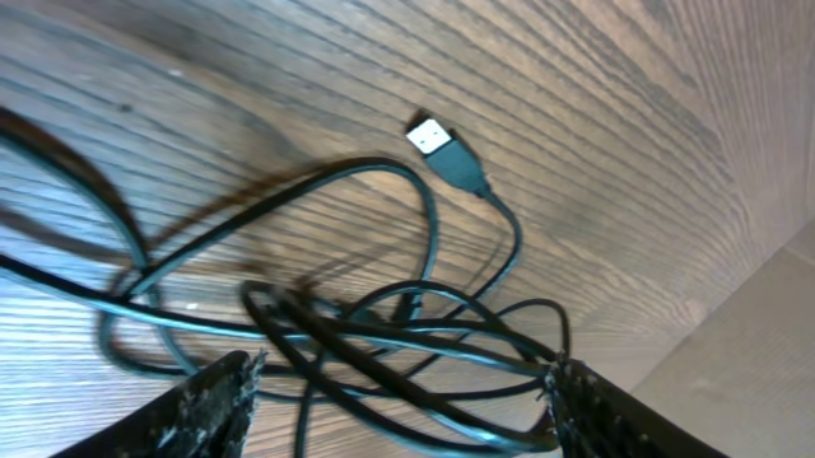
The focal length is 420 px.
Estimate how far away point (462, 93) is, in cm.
15.9
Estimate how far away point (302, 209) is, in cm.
15.4
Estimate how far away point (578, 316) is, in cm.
38.6
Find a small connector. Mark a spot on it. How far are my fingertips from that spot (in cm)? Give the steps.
Where the fingertips would meet: at (404, 376), depth ≈ 9.5 cm
Small connector: at (451, 159), depth ≈ 16.4 cm
Forward = object depth - fingertip depth = 16.4 - 9.5 = 6.9 cm
Right of the fingertips ≈ 1.8 cm
Down from the fingertips ≈ -6.1 cm
Straight-line distance = √(forward² + right² + down²) = √(6.9² + 1.8² + (-6.1)²) = 9.4 cm
